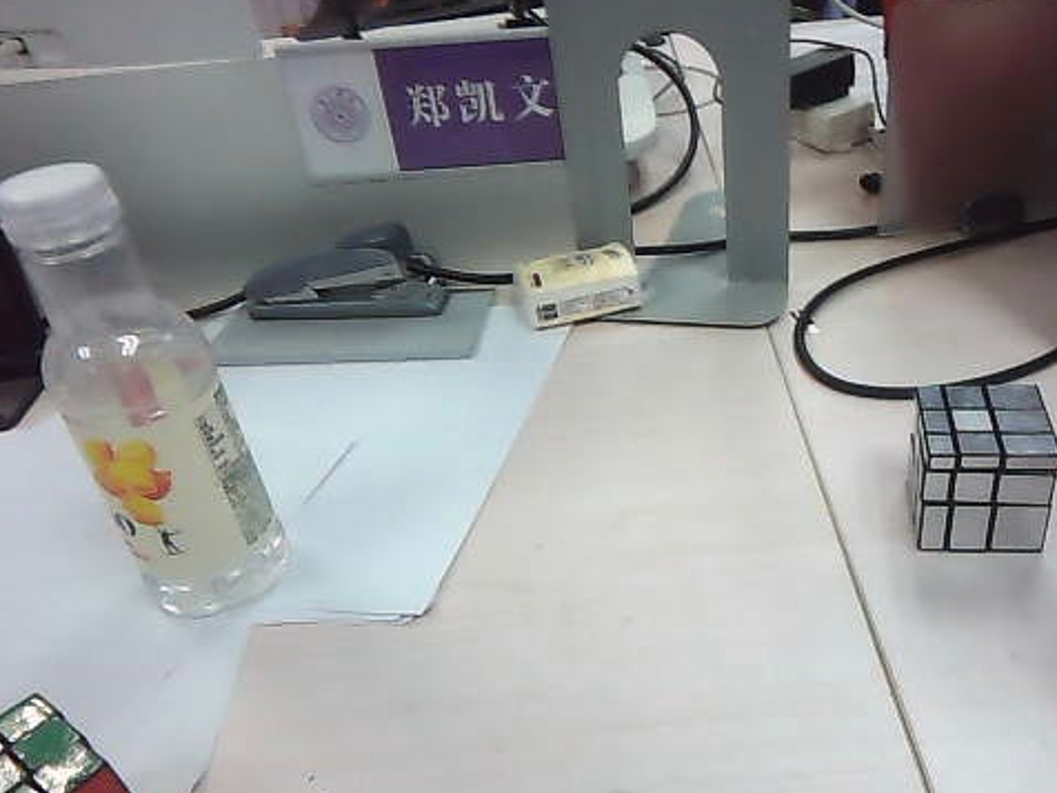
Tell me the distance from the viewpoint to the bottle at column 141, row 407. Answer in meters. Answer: 0.414
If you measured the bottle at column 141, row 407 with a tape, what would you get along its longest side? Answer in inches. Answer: 8.0
